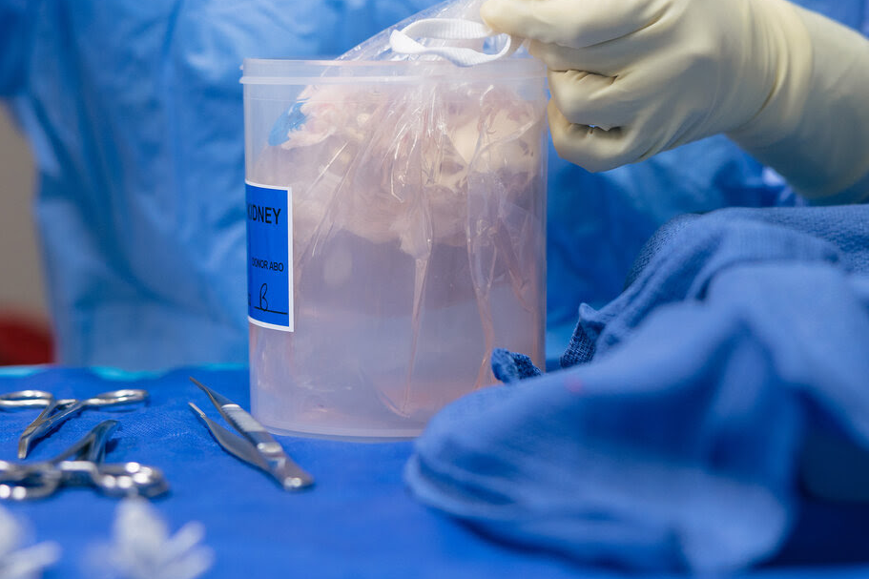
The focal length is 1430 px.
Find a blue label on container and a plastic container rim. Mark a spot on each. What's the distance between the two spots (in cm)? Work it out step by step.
Blue label on container: pixel (270, 254), depth ~ 62.2 cm
Plastic container rim: pixel (382, 71), depth ~ 60.7 cm
Offset in the image plane ~ 9.3 cm
Depth offset = 62.2 - 60.7 = 1.5 cm
Distance = sqrt(offset in the image plane**2 + depth offset**2) = sqrt(9.3**2 + 1.5**2) = 9.4 cm
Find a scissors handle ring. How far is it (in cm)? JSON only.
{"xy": [129, 479], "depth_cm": 53.8}
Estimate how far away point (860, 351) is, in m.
0.482
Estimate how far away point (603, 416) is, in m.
0.497
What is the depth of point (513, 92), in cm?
62.4
